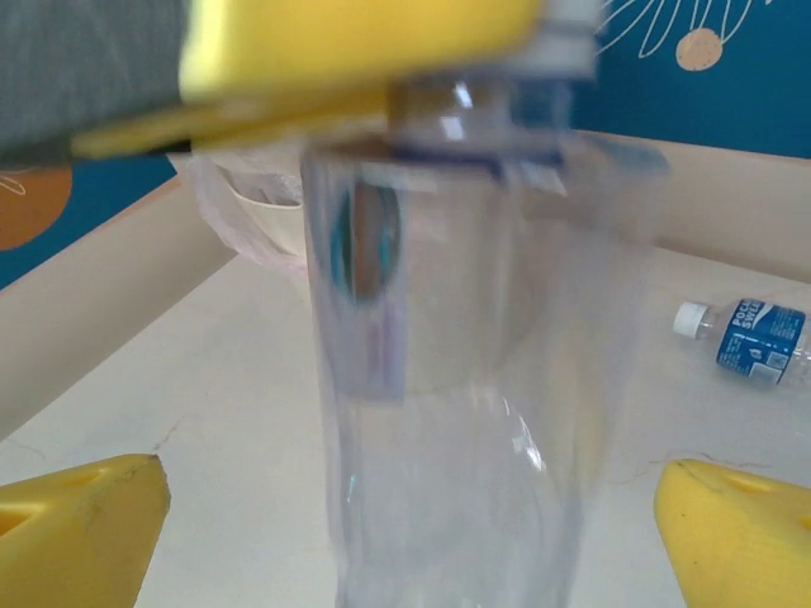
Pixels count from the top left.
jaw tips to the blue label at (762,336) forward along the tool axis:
27.4 cm
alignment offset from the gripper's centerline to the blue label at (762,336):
right: 28.3 cm / down: 12.8 cm
